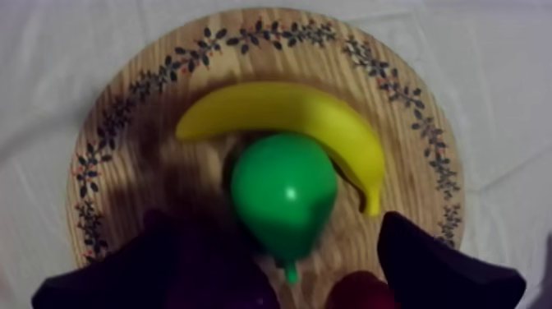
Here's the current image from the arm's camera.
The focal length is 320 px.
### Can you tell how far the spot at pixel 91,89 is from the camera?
22 cm

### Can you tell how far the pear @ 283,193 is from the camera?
18 cm

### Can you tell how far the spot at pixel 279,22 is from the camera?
23 cm

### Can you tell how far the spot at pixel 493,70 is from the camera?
27 cm

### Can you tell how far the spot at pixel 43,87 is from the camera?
22 cm

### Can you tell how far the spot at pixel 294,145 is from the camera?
19 cm

